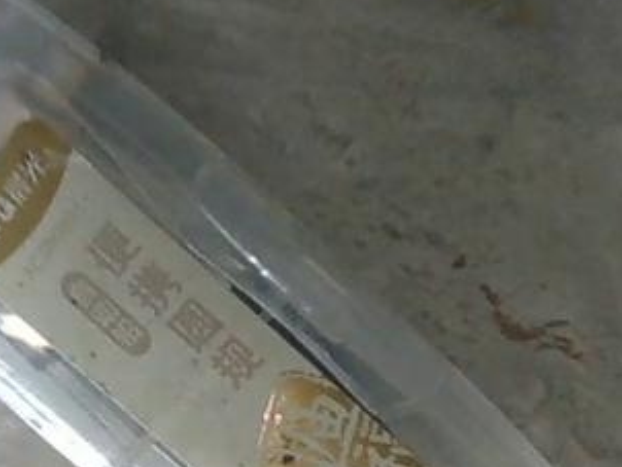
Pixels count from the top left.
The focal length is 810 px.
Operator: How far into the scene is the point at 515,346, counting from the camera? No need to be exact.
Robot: 0.11 m
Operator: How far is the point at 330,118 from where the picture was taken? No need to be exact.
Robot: 0.11 m
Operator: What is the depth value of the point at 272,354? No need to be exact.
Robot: 0.10 m
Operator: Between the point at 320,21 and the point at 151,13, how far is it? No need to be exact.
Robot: 0.02 m
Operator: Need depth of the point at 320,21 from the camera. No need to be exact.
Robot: 0.10 m
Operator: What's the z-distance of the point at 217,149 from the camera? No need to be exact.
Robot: 0.11 m
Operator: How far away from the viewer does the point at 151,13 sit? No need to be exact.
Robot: 0.11 m
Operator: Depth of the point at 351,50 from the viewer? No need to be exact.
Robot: 0.10 m
